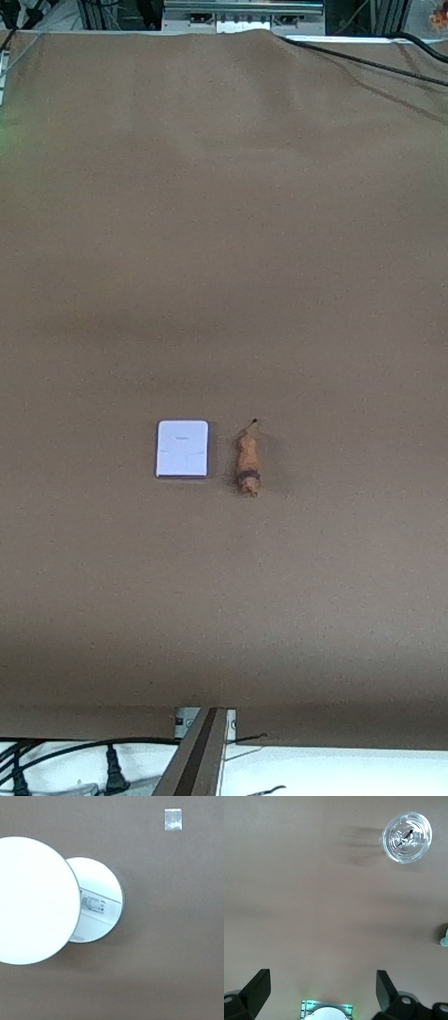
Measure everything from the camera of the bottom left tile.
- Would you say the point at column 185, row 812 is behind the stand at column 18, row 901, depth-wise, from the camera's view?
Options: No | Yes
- Yes
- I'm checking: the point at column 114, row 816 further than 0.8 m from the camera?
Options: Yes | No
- No
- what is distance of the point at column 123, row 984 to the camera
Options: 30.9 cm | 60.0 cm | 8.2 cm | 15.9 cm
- 60.0 cm
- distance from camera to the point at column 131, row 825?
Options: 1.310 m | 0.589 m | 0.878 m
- 0.589 m
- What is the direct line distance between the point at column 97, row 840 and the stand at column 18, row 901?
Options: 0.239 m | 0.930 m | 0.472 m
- 0.239 m
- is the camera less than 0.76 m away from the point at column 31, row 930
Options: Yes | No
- Yes
